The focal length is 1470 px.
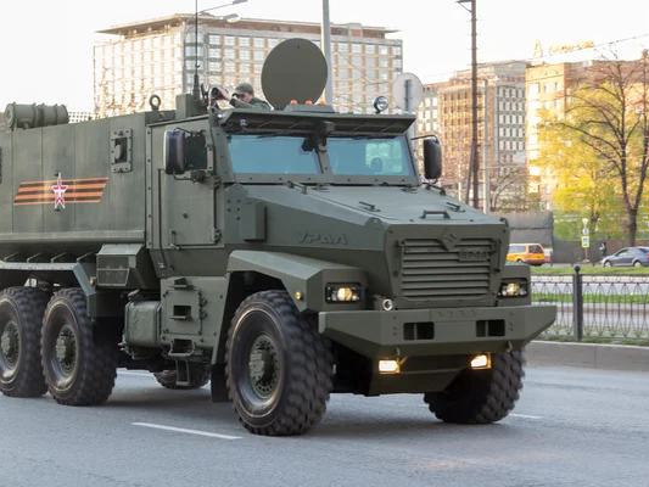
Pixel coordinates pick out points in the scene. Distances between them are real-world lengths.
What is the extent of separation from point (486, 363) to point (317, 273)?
1795 millimetres

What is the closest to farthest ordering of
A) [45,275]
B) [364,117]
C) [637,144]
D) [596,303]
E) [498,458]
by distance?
[498,458], [364,117], [45,275], [596,303], [637,144]

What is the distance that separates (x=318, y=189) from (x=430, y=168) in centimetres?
160

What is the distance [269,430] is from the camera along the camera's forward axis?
38.1 feet

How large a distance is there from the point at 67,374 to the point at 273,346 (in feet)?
13.3

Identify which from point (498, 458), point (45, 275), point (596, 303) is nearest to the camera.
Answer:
point (498, 458)

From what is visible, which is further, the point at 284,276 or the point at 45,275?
the point at 45,275

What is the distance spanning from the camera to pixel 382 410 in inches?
546

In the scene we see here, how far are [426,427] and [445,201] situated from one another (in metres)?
1.94

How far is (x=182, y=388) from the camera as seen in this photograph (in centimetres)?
1675

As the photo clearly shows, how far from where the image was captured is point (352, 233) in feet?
37.9

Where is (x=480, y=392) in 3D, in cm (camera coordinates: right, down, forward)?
(131, 126, 1237)

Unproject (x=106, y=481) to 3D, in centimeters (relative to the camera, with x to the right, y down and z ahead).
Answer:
(-141, 154, 952)

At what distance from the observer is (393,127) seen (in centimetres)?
1357

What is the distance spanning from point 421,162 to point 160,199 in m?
2.51

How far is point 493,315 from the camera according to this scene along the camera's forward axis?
38.1 ft

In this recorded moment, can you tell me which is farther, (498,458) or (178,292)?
(178,292)

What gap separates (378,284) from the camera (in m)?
11.4

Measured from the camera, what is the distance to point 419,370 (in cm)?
1172

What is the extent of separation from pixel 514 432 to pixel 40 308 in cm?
618

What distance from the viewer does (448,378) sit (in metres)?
12.1

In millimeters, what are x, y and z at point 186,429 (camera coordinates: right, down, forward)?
(-1175, 1586, 12524)

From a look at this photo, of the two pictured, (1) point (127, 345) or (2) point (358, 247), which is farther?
(1) point (127, 345)
